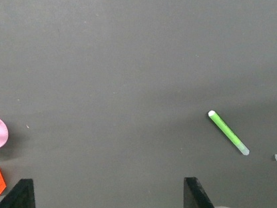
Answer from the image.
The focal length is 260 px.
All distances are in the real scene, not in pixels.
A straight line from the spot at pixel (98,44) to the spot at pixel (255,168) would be 0.452 m long.
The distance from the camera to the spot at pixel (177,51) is 0.532 m.
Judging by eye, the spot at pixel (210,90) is 0.556 m from the camera.
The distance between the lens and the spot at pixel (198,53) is 0.534 m.
